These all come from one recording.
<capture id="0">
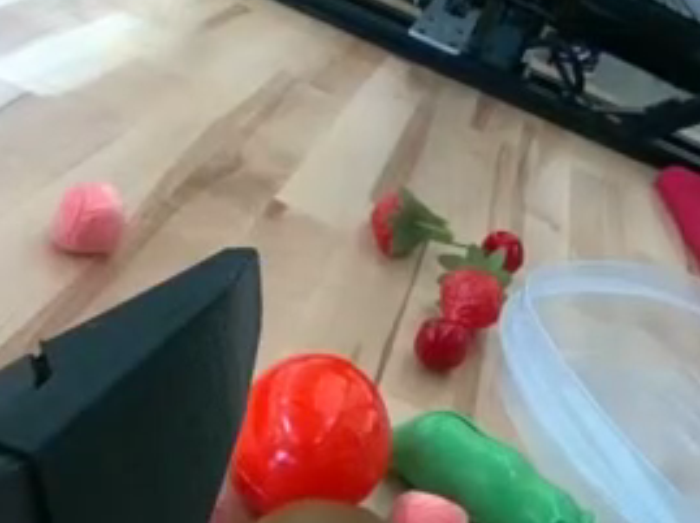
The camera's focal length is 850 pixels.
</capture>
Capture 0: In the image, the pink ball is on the left.
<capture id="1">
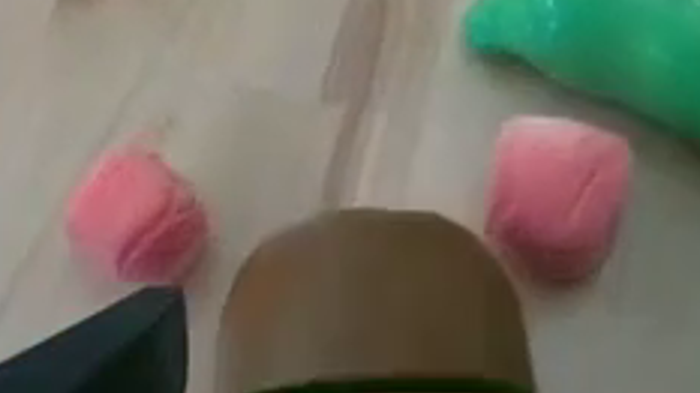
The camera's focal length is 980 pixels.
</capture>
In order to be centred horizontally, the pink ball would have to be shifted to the left.
